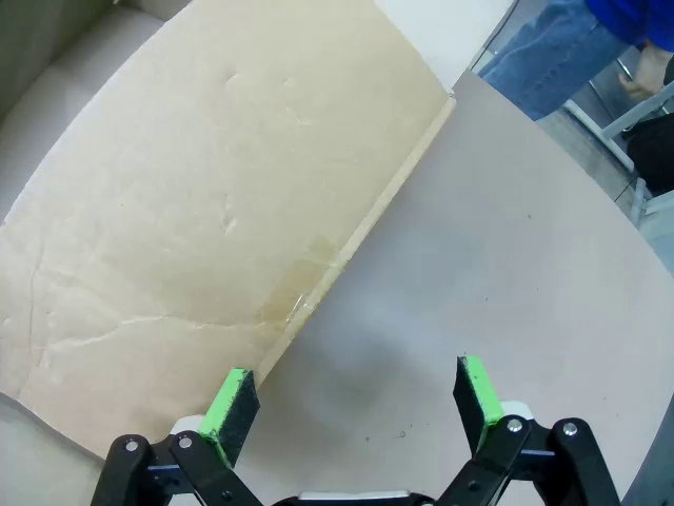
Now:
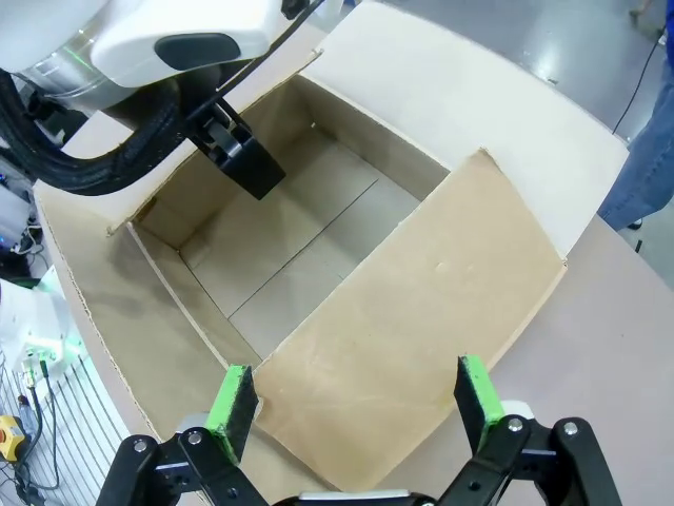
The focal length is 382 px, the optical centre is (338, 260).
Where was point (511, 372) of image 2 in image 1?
[386, 272]
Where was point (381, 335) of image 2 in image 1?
[142, 202]
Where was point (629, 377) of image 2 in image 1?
[545, 270]
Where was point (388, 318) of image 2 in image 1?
[150, 169]
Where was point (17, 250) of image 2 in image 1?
out of view
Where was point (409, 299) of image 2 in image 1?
[186, 132]
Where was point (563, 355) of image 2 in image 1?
[456, 244]
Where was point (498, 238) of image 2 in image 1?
[342, 40]
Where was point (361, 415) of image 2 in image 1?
[136, 357]
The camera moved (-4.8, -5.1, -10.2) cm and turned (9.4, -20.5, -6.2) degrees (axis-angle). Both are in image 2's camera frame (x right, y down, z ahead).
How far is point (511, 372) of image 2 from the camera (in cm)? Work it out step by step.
Match in image 1: (386, 272)
Lens distortion: too large to triangulate
Depth by eye ≈ 34.0 cm
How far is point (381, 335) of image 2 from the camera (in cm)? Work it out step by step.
Match in image 1: (142, 202)
Lens distortion: too large to triangulate
Depth by eye ≈ 23.8 cm
